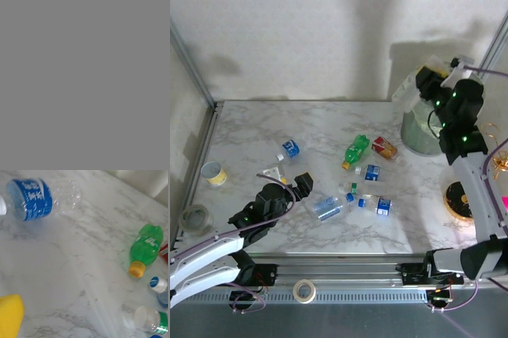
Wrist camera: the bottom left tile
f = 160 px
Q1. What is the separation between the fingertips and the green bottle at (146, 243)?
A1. 269 mm

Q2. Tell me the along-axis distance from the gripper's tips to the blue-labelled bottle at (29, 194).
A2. 175 mm

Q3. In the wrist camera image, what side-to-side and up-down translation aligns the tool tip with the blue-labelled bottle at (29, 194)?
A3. left: 110 mm / up: 32 mm

